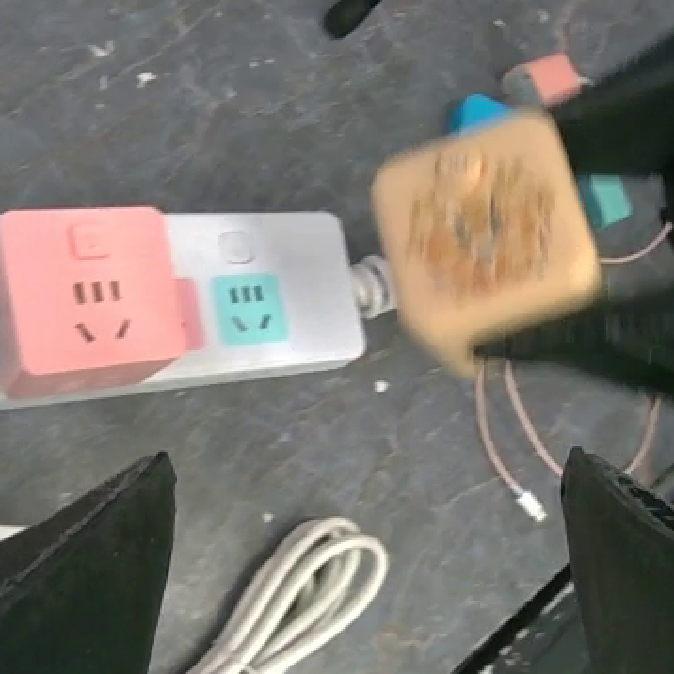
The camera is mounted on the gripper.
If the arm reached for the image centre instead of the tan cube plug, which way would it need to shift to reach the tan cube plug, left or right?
right
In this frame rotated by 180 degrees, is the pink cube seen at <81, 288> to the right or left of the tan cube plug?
right
